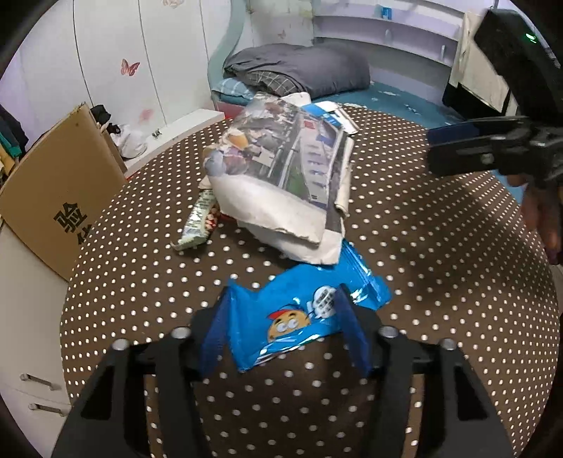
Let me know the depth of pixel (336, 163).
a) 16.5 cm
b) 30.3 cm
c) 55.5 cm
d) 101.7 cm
a) 16.5 cm
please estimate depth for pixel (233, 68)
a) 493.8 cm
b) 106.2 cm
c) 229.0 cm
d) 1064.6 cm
b) 106.2 cm
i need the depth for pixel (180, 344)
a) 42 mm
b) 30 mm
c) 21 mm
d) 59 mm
d) 59 mm
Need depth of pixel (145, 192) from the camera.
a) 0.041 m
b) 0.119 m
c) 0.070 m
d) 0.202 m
d) 0.202 m
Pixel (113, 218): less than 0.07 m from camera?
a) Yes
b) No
b) No
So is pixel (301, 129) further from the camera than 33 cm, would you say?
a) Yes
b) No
b) No
